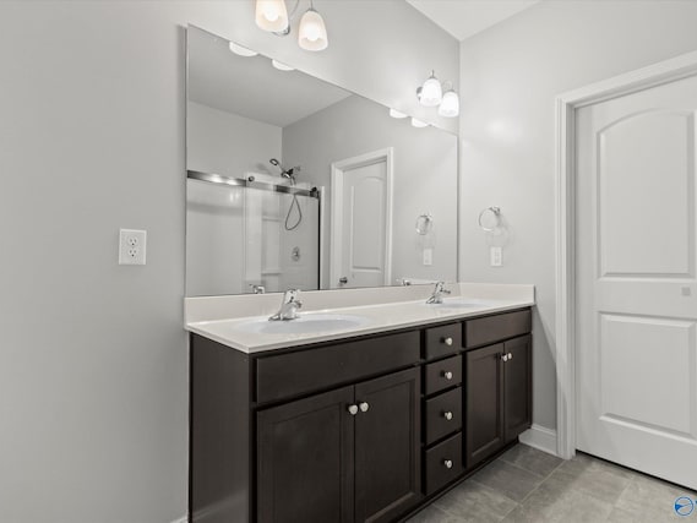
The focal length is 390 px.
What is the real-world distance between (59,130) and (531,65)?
2426 millimetres

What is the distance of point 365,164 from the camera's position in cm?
216

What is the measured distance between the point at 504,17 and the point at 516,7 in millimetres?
97

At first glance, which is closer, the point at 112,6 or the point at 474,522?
the point at 112,6

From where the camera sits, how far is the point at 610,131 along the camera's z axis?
2.09 m

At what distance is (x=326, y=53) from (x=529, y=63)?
1.29 meters

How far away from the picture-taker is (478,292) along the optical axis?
2.58 meters

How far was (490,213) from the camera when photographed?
2513 millimetres

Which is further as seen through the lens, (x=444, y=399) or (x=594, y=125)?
(x=594, y=125)

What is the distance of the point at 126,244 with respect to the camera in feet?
4.53

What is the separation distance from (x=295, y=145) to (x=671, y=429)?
2283 millimetres

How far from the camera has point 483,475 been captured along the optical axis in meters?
1.98

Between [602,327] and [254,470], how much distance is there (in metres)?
1.95

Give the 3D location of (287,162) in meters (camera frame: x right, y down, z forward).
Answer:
(-0.28, -0.46, 1.82)

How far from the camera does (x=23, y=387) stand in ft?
3.94

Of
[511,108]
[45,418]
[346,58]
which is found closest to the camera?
[45,418]

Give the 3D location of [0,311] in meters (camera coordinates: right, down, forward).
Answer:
(-1.01, 0.15, 1.17)

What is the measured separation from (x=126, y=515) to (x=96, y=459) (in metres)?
0.24

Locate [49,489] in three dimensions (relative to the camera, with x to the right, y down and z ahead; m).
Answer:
(-0.93, 0.71, 1.24)

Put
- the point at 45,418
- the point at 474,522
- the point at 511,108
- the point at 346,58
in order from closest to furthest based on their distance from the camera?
the point at 45,418, the point at 474,522, the point at 346,58, the point at 511,108

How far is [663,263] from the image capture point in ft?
6.25

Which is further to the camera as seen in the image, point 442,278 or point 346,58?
point 442,278

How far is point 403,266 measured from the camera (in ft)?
7.73
